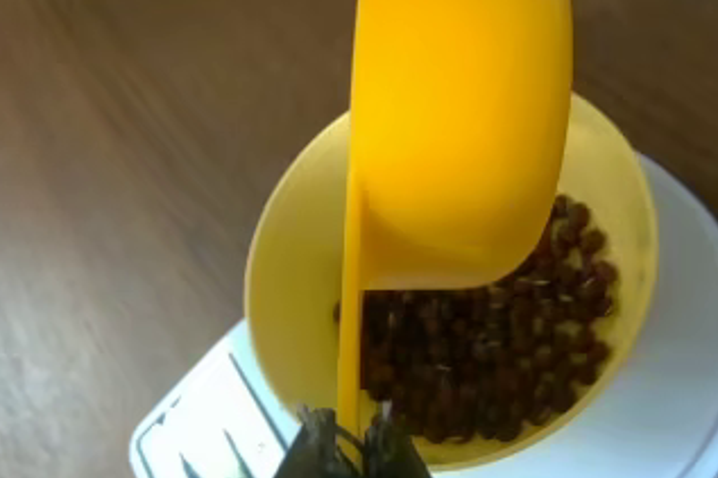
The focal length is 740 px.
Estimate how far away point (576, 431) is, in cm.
21.0
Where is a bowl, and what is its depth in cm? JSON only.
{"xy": [295, 250], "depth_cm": 24.2}
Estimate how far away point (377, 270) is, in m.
0.110
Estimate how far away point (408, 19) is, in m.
0.102
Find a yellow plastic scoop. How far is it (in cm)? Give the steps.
Location: (463, 30)
Edge pixels: (350, 159), (558, 170)
Apparent size = √((558 − 350)² + (170 − 159)²) = 208 px
Real size ≈ 3.1 cm
Distance = focal length × real size / apparent size = 740 × 3.1 / 208 = 11.0 cm
